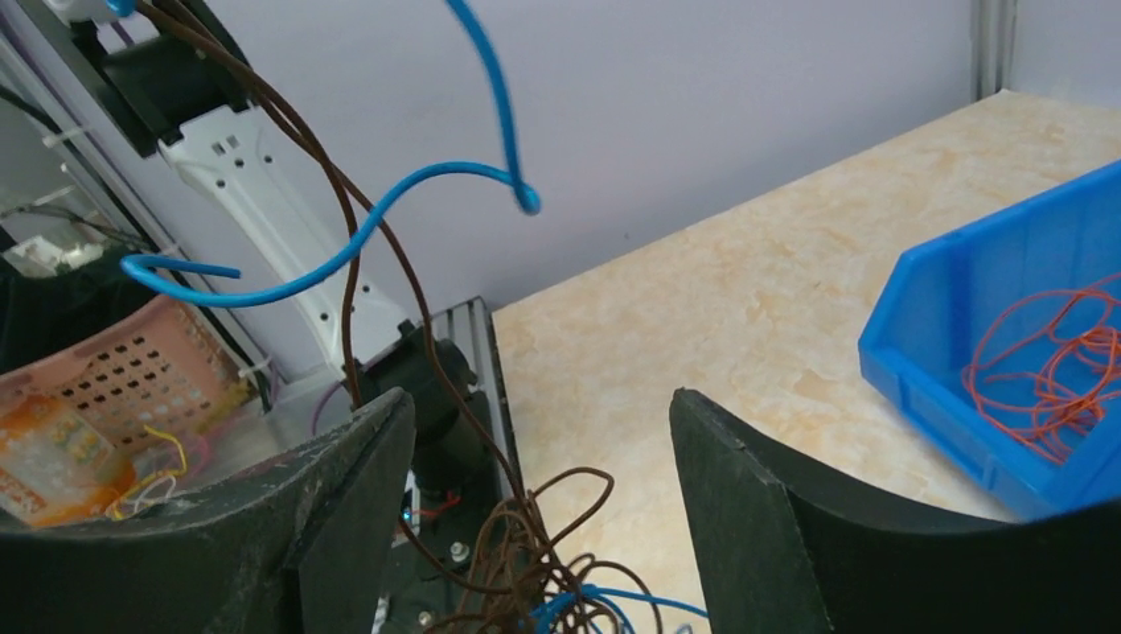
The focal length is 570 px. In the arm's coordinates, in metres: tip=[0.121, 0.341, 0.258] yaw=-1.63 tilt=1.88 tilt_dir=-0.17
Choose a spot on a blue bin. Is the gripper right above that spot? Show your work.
Blue bin: at (1044, 245)
Spot straight below the gripper: below the picture
Offset right in the picture ≈ 0.281 m
Offset up in the picture ≈ 0.214 m
Picture right, in the arm's axes = (cos(yaw), sin(yaw)) = (cos(-1.63), sin(-1.63)) = (-0.059, -0.998)
Picture up, in the arm's axes = (-sin(yaw), cos(yaw)) = (0.998, -0.059)
Move = offset right × picture right + offset up × picture up = 0.281 × (-0.059, -0.998) + 0.214 × (0.998, -0.059) = (0.197, -0.293) m
Target = tip + move = (0.121, 0.341) + (0.197, -0.293) = (0.318, 0.048) m
Length of the move = √(0.197² + (-0.293)²) = 0.353 m
Lined up (within 0.02 m)? 0.353 ≥ 0.02, so no
